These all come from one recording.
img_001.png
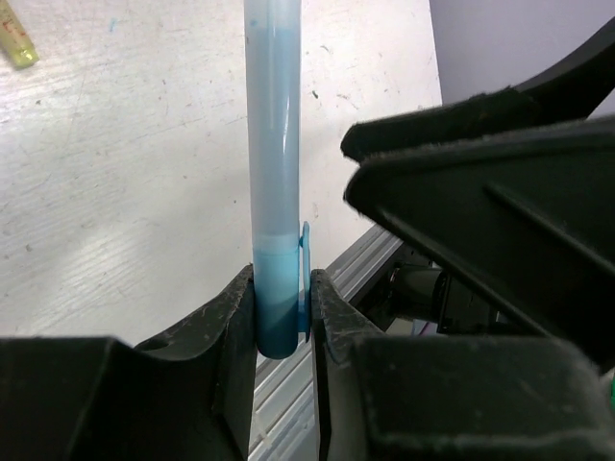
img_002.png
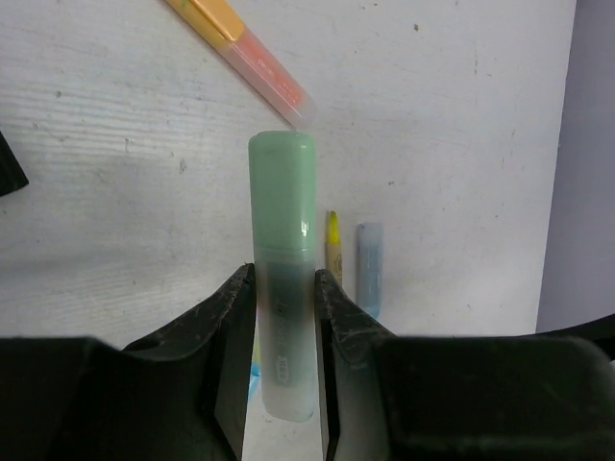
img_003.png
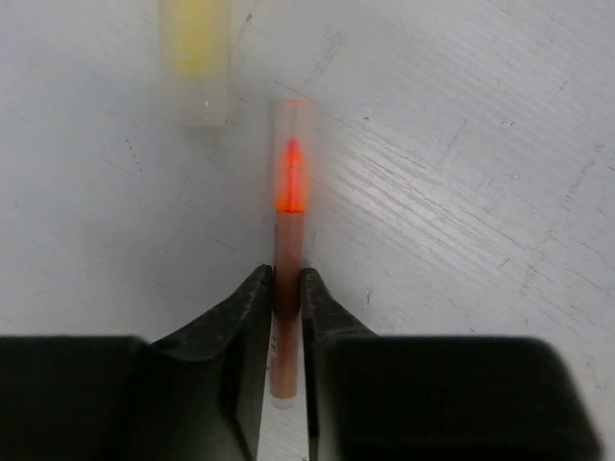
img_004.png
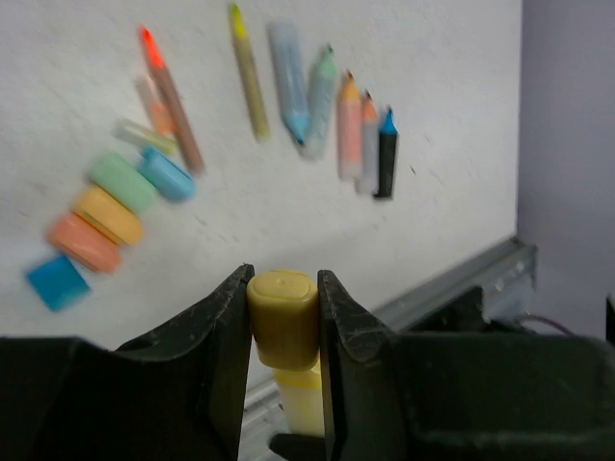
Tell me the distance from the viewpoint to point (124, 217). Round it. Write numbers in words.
Ten inches.
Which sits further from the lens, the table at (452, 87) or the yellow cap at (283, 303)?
The table.
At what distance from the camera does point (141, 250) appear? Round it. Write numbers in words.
Eleven inches.
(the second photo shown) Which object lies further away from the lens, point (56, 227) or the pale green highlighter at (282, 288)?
Point (56, 227).
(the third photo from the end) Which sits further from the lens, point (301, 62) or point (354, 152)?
Point (354, 152).
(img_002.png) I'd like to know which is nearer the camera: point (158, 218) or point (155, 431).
Point (155, 431).
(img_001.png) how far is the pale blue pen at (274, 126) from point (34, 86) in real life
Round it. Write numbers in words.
Six inches.
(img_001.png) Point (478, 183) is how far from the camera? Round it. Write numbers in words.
Four inches.
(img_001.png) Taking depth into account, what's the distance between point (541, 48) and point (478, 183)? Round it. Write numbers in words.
Twenty-one inches.
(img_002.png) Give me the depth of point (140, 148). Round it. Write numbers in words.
Eight inches.
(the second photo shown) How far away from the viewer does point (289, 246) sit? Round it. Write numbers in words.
Five inches.
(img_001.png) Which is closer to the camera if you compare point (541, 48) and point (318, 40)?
Point (318, 40).
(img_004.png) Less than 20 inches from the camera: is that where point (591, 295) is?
No.
